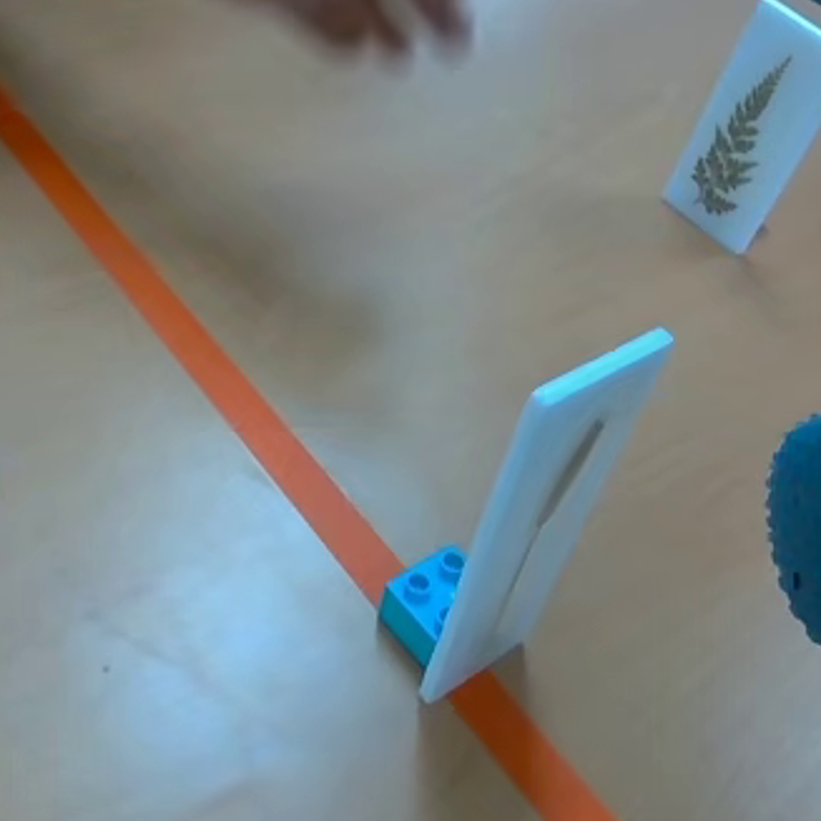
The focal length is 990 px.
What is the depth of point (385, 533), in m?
0.373
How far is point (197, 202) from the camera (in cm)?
48.7
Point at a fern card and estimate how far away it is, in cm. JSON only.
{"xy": [754, 129], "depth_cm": 47.9}
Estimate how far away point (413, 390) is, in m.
0.422
